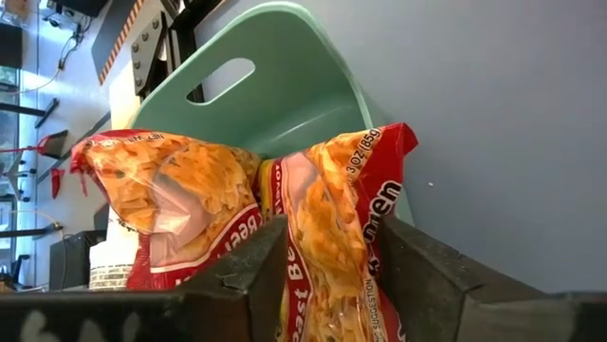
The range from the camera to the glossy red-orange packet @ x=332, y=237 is 4.1 inches.
